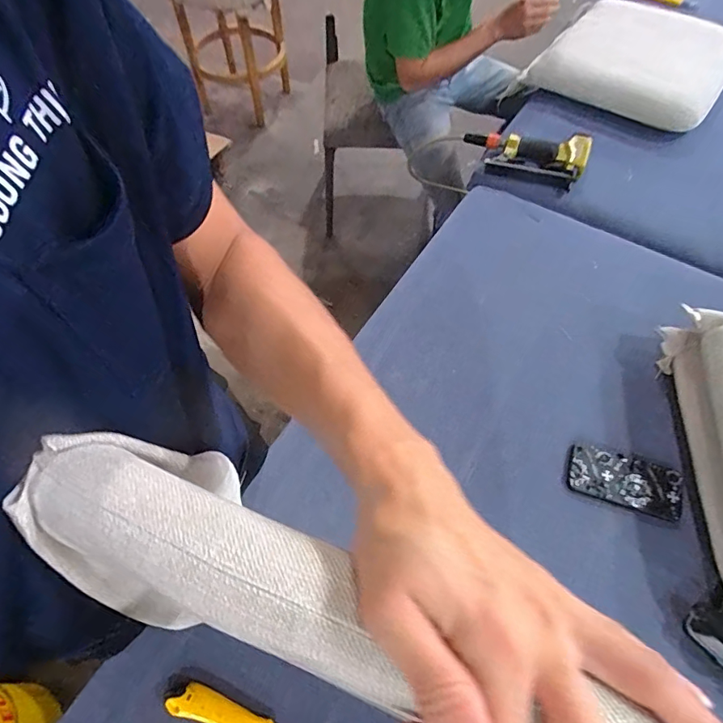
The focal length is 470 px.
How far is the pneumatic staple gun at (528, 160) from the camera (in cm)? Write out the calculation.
Opposite edges: (462, 140), (592, 142)
True span parallel to the image plane ≈ 27.3 cm
Apparent span = √((592 - 462)² + (142 - 140)²) = 130 px
Distance from the camera = focal length · true span / apparent span = 470 · 27.3 / 130 = 98.7 cm
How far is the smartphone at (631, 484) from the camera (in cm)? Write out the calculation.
Opposite edges: (566, 462), (683, 499)
True span parallel to the image plane ≈ 18.1 cm
Apparent span = √((683 - 566)² + (499 - 462)²) = 123 px
Distance from the camera = focal length · true span / apparent span = 470 · 18.1 / 123 = 69.2 cm
